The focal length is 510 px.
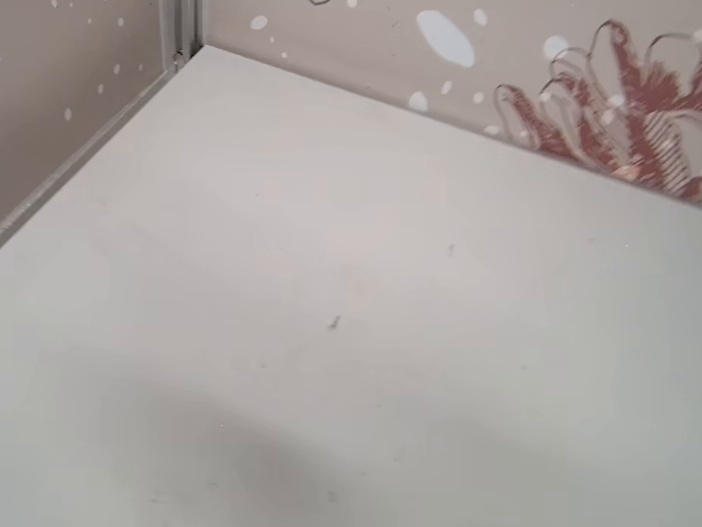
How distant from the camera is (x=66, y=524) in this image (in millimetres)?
225

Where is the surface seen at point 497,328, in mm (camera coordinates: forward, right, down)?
(374, 93, 43)

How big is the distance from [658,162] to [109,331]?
0.500 metres

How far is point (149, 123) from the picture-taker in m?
0.434

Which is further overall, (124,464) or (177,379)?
(177,379)

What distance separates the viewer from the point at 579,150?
55.5cm

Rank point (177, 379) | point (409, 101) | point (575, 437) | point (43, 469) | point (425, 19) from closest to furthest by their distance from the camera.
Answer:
point (43, 469), point (177, 379), point (575, 437), point (425, 19), point (409, 101)

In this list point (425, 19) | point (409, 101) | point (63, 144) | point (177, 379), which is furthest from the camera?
point (409, 101)

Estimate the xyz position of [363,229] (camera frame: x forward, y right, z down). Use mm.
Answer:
(406, 5, -23)

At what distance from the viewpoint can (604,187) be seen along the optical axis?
50.1cm

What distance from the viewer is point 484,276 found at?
1.322 feet

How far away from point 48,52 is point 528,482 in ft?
1.478

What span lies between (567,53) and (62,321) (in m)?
0.467

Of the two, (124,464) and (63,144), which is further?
(63,144)

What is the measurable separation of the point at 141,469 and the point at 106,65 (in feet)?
1.231

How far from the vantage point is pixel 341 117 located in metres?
0.494

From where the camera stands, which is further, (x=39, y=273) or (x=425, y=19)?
(x=425, y=19)

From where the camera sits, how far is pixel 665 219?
1.612 feet

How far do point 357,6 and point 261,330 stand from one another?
338mm

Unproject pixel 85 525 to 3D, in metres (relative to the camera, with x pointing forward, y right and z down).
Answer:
(0.228, -0.135, 0.126)

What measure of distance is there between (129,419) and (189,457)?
4.2 centimetres

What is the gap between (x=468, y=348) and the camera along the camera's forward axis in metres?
0.359

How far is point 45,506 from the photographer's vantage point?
22.7 centimetres
